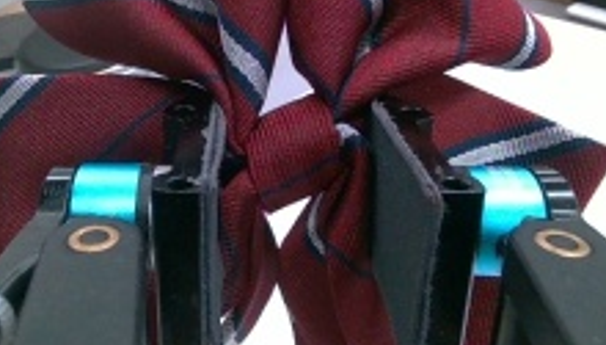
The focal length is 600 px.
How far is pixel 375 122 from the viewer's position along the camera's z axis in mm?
95

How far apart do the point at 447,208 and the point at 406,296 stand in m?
0.016

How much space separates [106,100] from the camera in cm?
9.5

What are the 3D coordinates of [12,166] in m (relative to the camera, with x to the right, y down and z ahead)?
(-0.048, -0.001, 0.094)

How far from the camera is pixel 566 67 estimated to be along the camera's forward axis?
1.910ft

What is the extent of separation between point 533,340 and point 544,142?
0.152ft

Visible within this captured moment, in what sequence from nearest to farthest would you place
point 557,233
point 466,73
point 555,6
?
point 557,233, point 466,73, point 555,6

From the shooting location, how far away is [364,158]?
0.317ft

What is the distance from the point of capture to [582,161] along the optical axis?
10.5 cm

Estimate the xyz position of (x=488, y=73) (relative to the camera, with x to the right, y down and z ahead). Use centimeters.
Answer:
(17.3, -9.5, 58.0)

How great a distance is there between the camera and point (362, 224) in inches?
3.87

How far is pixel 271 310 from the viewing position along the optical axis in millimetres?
365

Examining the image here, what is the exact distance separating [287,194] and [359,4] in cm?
3.3

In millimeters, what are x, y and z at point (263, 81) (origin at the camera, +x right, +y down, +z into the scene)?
(-7, -15, 96)

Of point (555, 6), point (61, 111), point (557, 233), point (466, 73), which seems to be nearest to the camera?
point (557, 233)

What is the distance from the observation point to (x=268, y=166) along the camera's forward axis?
95 millimetres

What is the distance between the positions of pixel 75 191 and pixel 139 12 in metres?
0.031

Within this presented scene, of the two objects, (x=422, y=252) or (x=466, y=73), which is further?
(x=466, y=73)

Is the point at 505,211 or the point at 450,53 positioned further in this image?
the point at 450,53

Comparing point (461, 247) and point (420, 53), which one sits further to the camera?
point (420, 53)

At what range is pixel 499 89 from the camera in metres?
0.555

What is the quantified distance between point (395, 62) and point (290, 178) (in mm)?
25
